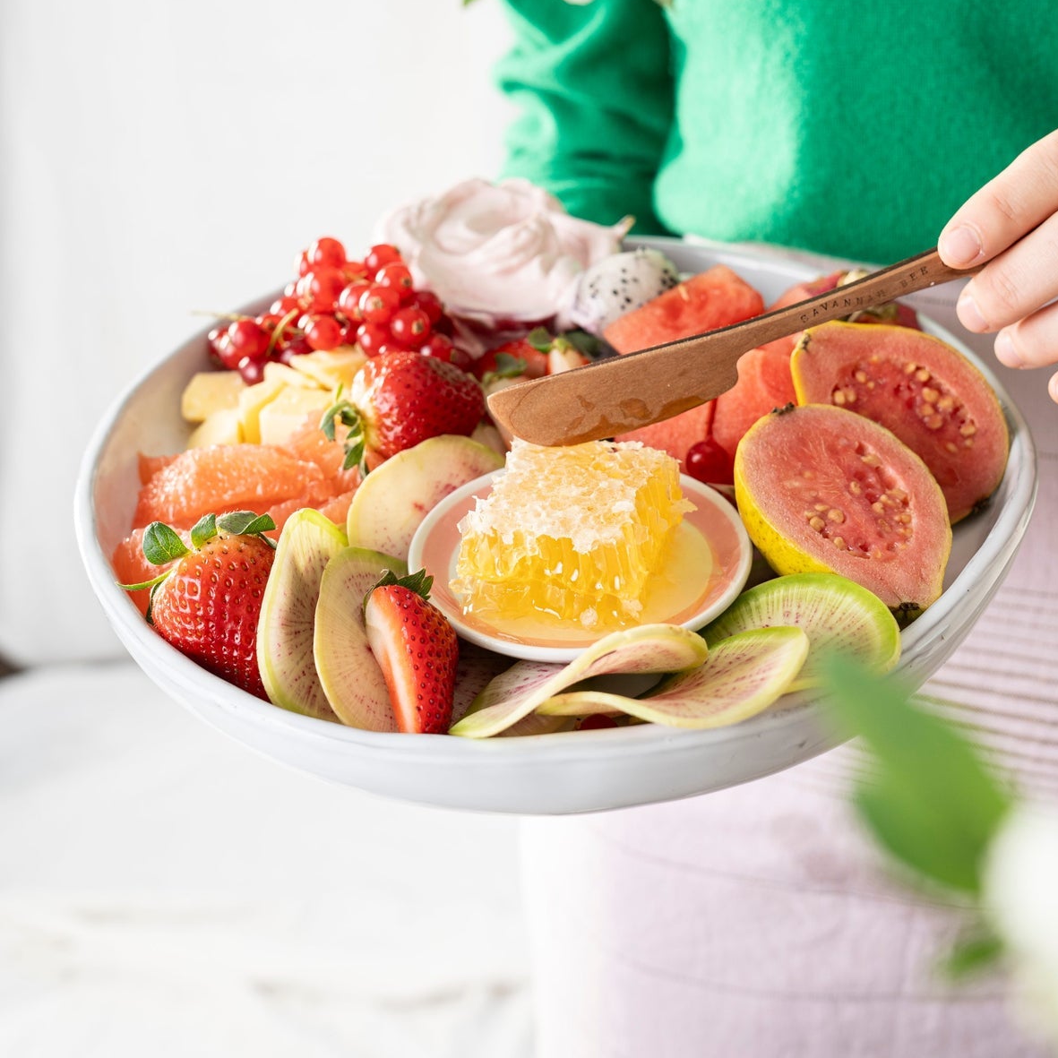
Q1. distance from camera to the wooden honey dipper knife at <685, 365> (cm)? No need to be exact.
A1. ~58 centimeters

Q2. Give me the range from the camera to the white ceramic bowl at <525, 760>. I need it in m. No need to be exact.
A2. ~0.51 meters

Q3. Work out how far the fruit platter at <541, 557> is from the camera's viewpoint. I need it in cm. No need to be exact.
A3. ~59 centimeters

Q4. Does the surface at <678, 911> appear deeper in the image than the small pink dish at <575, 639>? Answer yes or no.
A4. yes

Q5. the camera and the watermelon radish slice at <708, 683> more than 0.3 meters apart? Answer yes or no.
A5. yes

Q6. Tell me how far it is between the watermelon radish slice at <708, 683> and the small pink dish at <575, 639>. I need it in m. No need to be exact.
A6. ~0.05 meters

